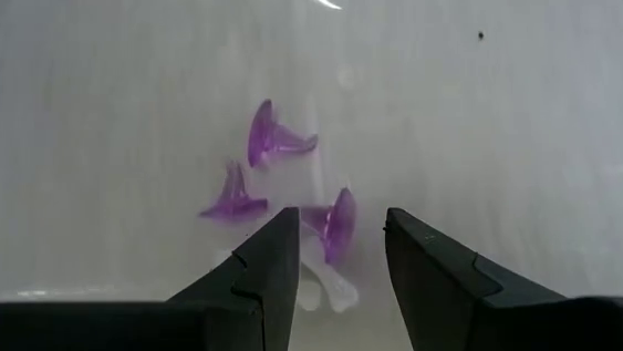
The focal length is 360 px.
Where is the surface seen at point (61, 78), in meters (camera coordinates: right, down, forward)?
(-0.105, -0.041, 0.150)

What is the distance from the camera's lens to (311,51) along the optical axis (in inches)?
5.16

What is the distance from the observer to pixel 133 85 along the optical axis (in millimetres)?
143

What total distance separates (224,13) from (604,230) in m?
0.150

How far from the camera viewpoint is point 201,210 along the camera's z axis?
12.9cm

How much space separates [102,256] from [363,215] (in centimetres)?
9.6

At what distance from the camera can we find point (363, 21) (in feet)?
0.425

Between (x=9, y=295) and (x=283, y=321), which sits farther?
(x=9, y=295)

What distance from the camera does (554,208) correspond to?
0.355 ft

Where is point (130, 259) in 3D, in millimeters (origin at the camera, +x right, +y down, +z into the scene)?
(-65, 30, 131)

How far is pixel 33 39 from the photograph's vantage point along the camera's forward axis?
0.514ft

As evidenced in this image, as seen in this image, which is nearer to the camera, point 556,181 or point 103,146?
point 556,181

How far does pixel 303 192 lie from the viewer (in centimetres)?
12.3

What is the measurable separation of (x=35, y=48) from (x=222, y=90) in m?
0.092

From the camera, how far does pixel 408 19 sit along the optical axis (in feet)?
0.414

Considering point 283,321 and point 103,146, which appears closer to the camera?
point 283,321

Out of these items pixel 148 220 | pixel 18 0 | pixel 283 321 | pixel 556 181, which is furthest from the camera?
pixel 18 0

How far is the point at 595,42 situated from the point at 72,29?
20.0 cm

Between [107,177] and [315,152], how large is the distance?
0.266 feet

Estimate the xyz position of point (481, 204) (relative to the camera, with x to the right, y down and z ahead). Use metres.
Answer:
(0.054, 0.009, 0.112)

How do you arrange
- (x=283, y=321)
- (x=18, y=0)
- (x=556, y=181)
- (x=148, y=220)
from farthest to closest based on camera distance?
(x=18, y=0) → (x=148, y=220) → (x=556, y=181) → (x=283, y=321)

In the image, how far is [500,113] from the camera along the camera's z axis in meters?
0.115

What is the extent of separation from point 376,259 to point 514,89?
7.2 cm
